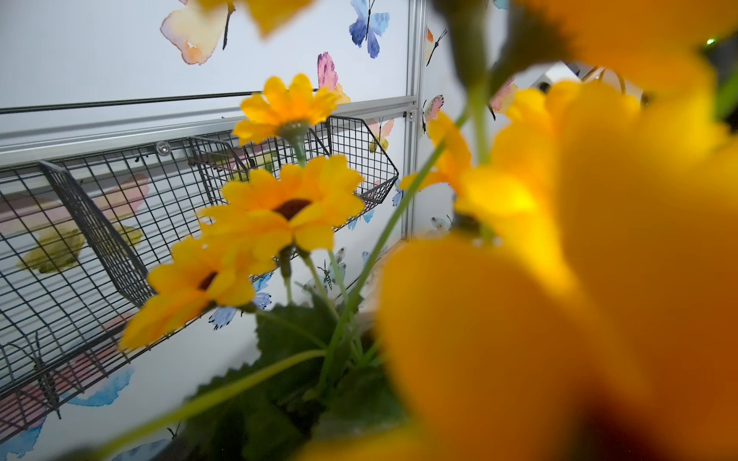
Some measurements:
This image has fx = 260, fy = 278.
The spot at pixel (x=97, y=423) — depth? Tell me briefly. -> Maybe 12.4 inches.
Find the difference in distance from the camera, the spot at pixel (x=405, y=227) versus the spot at pixel (x=180, y=113). Answer in a sentence. -> The spot at pixel (x=405, y=227) is farther by 23.4 inches.
the spot at pixel (x=269, y=281) further than 9 inches from cam -> yep
